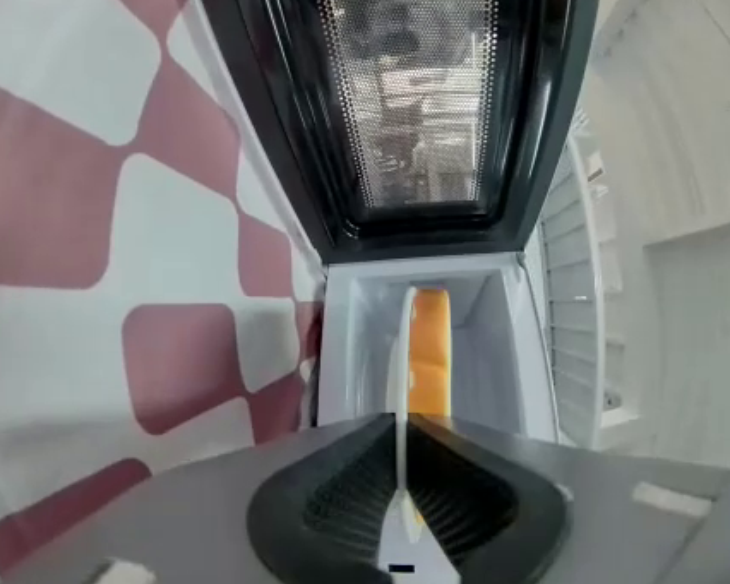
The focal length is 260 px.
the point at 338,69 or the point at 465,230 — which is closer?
the point at 338,69

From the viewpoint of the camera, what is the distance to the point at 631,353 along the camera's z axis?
137.7 centimetres

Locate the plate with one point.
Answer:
(405,374)

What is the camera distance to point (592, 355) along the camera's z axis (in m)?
1.06

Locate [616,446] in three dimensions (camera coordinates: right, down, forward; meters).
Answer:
(1.860, 1.212, 1.238)

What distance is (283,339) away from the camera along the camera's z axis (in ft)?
0.76

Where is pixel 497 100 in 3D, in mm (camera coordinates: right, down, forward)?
(89, -137, 141)

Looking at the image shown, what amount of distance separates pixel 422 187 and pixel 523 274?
0.502ft

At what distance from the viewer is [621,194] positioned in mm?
1423

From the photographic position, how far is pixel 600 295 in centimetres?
101.2

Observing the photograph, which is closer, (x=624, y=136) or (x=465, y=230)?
(x=465, y=230)

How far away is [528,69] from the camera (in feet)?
0.38

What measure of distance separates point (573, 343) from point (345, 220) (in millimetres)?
1678

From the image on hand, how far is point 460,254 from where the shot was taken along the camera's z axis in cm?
27.1

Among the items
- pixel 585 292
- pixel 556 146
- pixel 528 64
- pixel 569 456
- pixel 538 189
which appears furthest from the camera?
pixel 585 292

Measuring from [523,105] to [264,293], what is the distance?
244 millimetres

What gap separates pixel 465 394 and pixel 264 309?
15.75 inches

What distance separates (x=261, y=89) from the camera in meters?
0.15
